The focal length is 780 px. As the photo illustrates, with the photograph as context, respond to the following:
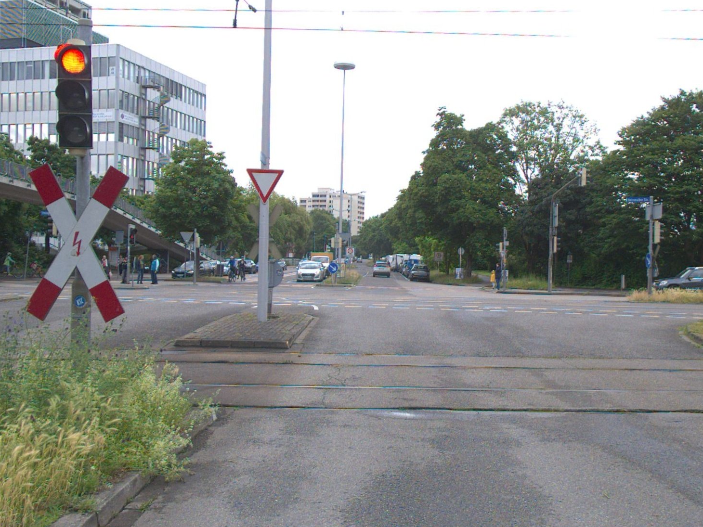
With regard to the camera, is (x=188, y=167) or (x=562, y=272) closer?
(x=188, y=167)

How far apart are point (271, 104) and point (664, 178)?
142ft

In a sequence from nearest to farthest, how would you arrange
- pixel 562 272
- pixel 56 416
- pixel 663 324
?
pixel 56 416
pixel 663 324
pixel 562 272

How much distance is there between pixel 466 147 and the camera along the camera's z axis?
6670cm

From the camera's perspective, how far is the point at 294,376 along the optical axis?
10.3m

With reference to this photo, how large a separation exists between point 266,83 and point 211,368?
8.26m

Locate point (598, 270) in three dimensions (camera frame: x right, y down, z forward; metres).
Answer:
(19.17, 0.50, 59.94)

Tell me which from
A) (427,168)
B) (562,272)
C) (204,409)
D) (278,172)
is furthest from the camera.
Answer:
(427,168)

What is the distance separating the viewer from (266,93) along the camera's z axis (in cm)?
1727

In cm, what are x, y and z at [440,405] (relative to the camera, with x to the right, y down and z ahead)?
(96, 146, 838)

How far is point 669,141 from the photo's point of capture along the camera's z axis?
56.2 m

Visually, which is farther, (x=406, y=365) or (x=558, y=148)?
(x=558, y=148)

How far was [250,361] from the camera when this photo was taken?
38.6 feet

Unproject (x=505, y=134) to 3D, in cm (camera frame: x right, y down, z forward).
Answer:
(1327, -1061, 6645)

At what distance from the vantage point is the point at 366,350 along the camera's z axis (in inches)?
534

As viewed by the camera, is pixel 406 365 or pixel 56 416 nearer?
pixel 56 416

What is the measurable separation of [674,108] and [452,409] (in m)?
55.5

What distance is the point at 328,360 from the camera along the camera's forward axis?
1215 cm

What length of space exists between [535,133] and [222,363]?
197ft

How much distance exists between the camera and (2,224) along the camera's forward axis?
58.0 meters

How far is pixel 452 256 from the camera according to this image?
254 feet

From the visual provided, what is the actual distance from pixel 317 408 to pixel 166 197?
44.6 meters

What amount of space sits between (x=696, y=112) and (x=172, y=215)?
1505 inches
